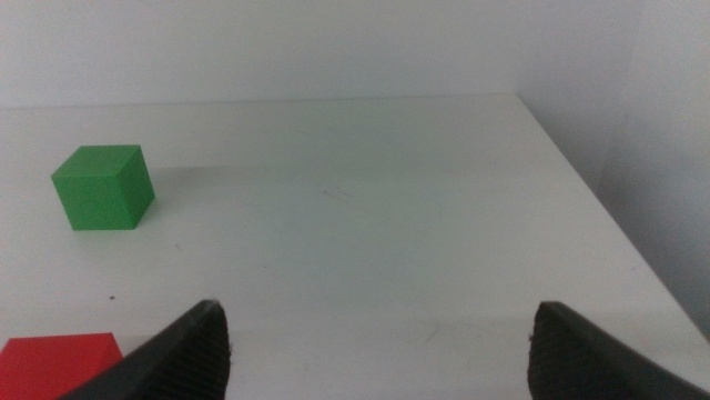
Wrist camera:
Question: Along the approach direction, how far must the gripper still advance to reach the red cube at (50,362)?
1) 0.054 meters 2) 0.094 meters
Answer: 2

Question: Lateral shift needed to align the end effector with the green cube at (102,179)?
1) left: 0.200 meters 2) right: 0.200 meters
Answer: 1

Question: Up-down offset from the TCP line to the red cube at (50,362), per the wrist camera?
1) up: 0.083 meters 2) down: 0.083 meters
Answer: 2

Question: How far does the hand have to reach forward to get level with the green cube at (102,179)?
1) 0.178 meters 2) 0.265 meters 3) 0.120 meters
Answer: 2

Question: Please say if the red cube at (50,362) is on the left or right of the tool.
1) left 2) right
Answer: 1

